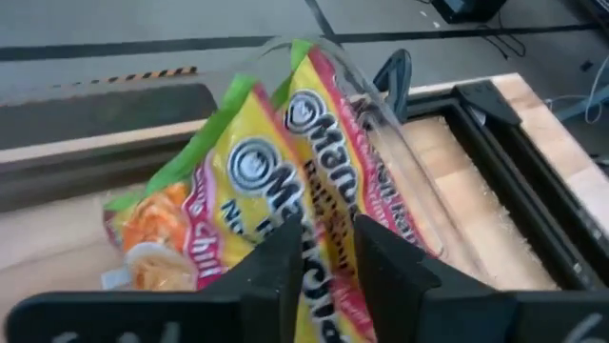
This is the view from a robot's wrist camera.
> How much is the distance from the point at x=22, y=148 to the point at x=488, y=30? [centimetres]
Somewhere around 307.3 cm.
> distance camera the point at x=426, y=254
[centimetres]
Its depth is about 7.4 cm.
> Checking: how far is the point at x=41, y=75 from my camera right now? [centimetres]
Somewhere near 119.0 cm.
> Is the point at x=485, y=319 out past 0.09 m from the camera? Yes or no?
no
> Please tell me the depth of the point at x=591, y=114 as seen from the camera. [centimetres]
I'd say 210.0 cm.
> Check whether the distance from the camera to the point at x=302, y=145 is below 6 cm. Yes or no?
no
